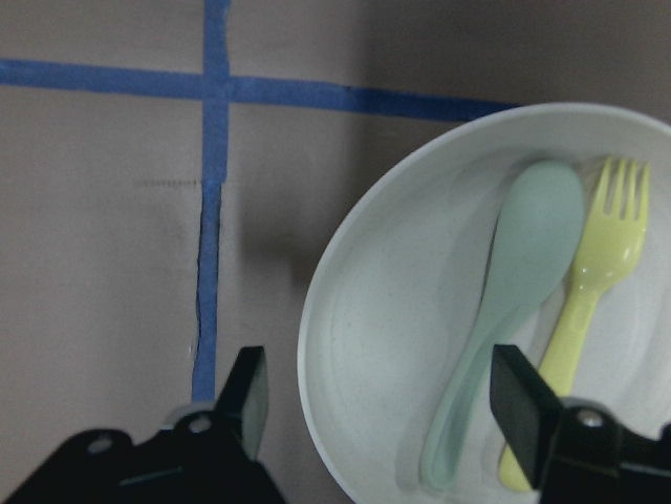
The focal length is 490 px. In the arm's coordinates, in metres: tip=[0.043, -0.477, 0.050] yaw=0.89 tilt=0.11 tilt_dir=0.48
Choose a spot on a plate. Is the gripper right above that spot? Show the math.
Plate: pixel (392, 299)
Going straight down, the gripper lands at: (359, 303)
Error right in the picture ≈ 0.015 m
Error up in the picture ≈ 0.001 m
Picture right, in the arm's axes = (cos(yaw), sin(yaw)) = (cos(0.89), sin(0.89)) = (0.629, 0.777)
Picture up, in the arm's axes = (-sin(yaw), cos(yaw)) = (-0.777, 0.629)
Move = error right · picture right + error up · picture up = 0.015 · (0.629, 0.777) + 0.001 · (-0.777, 0.629) = (0.009, 0.012) m
Target = tip + move = (0.043, -0.477) + (0.009, 0.012) = (0.052, -0.465) m
Length of the move = √(0.009² + 0.012²) = 0.015 m
Lined up (within 0.02 m)? 0.015 < 0.02, so yes
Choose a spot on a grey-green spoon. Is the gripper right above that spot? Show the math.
Grey-green spoon: pixel (539, 226)
Going straight down, the gripper lands at: (359, 303)
Error right in the picture ≈ 0.073 m
Error up in the picture ≈ 0.035 m
Picture right, in the arm's axes = (cos(yaw), sin(yaw)) = (cos(0.89), sin(0.89)) = (0.629, 0.777)
Picture up, in the arm's axes = (-sin(yaw), cos(yaw)) = (-0.777, 0.629)
Move = error right · picture right + error up · picture up = 0.073 · (0.629, 0.777) + 0.035 · (-0.777, 0.629) = (0.019, 0.079) m
Target = tip + move = (0.043, -0.477) + (0.019, 0.079) = (0.062, -0.398) m
Length of the move = √(0.019² + 0.079²) = 0.081 m
Lined up (within 0.02 m)? 0.081 ≥ 0.02, so no
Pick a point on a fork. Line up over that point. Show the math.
Fork: pixel (613, 233)
Going straight down, the gripper lands at: (359, 303)
Error right in the picture ≈ 0.103 m
Error up in the picture ≈ 0.032 m
Picture right, in the arm's axes = (cos(yaw), sin(yaw)) = (cos(0.89), sin(0.89)) = (0.629, 0.777)
Picture up, in the arm's axes = (-sin(yaw), cos(yaw)) = (-0.777, 0.629)
Move = error right · picture right + error up · picture up = 0.103 · (0.629, 0.777) + 0.032 · (-0.777, 0.629) = (0.040, 0.100) m
Target = tip + move = (0.043, -0.477) + (0.040, 0.100) = (0.083, -0.377) m
Length of the move = √(0.040² + 0.100²) = 0.108 m
Lined up before moving (within 0.02 m)? 0.108 ≥ 0.02, so no
